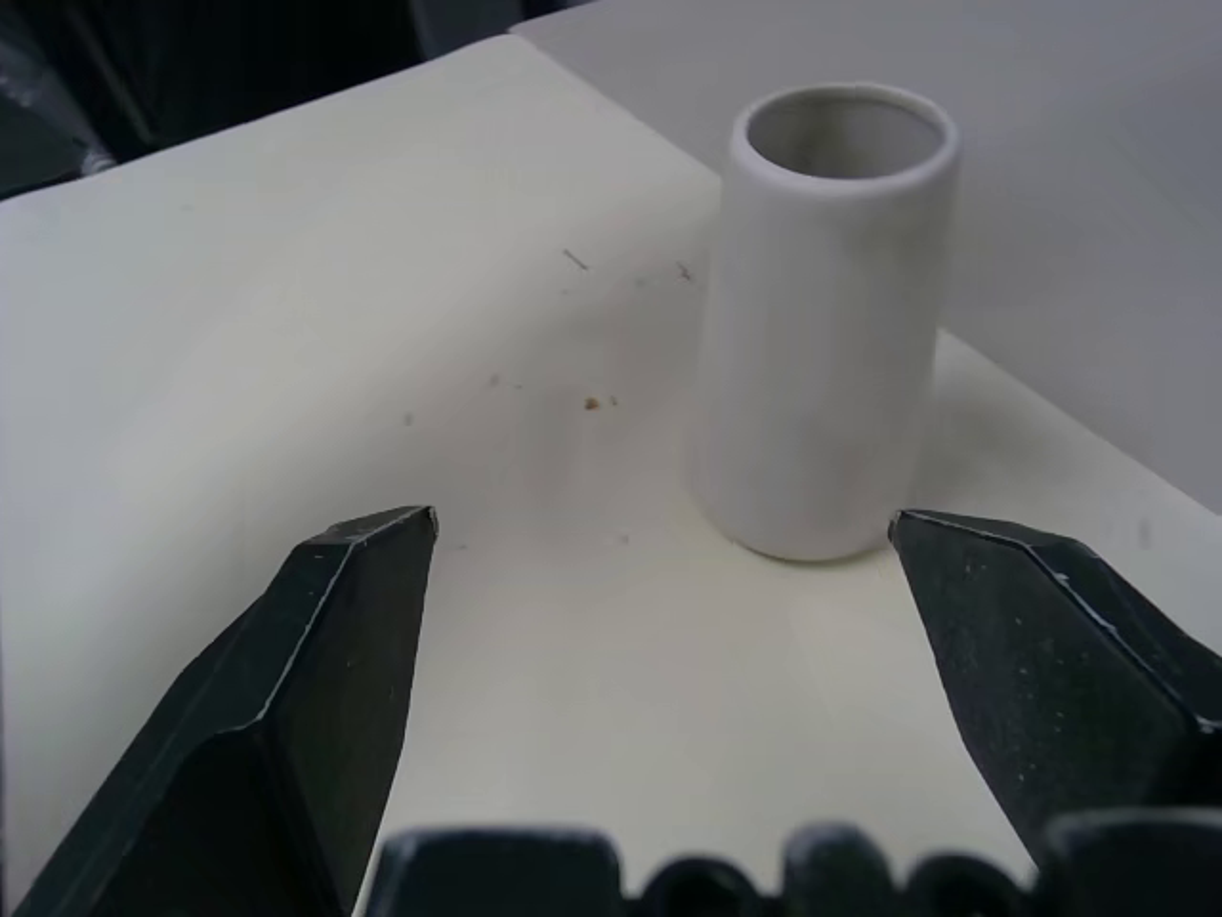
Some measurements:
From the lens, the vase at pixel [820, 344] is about 0.209 meters away.
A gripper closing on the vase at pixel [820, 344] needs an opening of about 0.070 meters.
